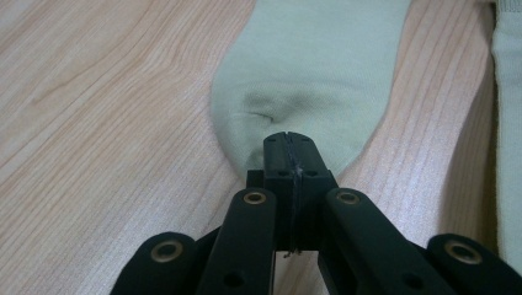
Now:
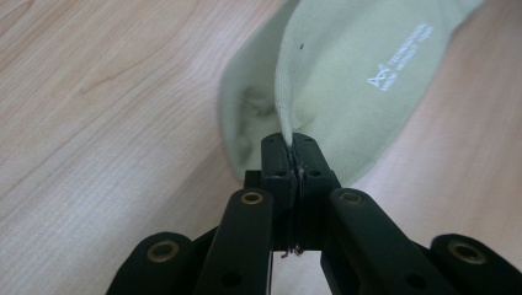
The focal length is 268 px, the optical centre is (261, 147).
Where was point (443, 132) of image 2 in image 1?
[460, 77]
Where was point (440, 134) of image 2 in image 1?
[456, 80]
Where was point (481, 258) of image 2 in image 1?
on the gripper
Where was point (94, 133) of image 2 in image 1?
[43, 142]
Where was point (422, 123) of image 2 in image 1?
[430, 71]
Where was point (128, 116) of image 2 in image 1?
[80, 118]
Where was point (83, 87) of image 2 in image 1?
[35, 98]
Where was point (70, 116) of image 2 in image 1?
[20, 128]
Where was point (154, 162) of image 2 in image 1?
[107, 163]
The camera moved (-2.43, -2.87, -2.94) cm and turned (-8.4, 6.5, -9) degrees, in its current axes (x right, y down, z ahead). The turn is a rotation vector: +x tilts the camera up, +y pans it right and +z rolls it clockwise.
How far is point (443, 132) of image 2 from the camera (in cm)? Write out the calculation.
In image 1: (460, 77)
Lens distortion: small
Without the rotation = (460, 77) rotated by (8.4, -6.5, 9) degrees = (434, 70)
Disparity in y = 70 - 132 = -62 px
Pixels from centre = 70 - 147 = -77 px
Depth = (focal length * move down - pixels from centre * move ahead) / disparity = (268 * (-2.87) - (-77) * (-2.94)) / (-62) = (-769.16 - 226.38) / (-62) = -995.54 / (-62) = 16.1 cm
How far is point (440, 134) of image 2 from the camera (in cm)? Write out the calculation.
In image 1: (456, 80)
Lens distortion: small
Without the rotation = (456, 80) rotated by (8.4, -6.5, 9) degrees = (430, 72)
Disparity in y = 72 - 134 = -62 px
Pixels from centre = 72 - 147 = -75 px
Depth = (focal length * move down - pixels from centre * move ahead) / disparity = (268 * (-2.87) - (-75) * (-2.94)) / (-62) = (-769.16 - 220.5) / (-62) = -989.66 / (-62) = 16.0 cm
